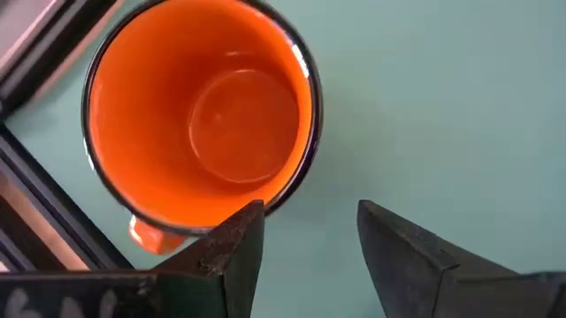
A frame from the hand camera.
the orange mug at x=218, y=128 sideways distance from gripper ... left 52 millimetres
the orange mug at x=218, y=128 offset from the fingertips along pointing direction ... 80 millimetres
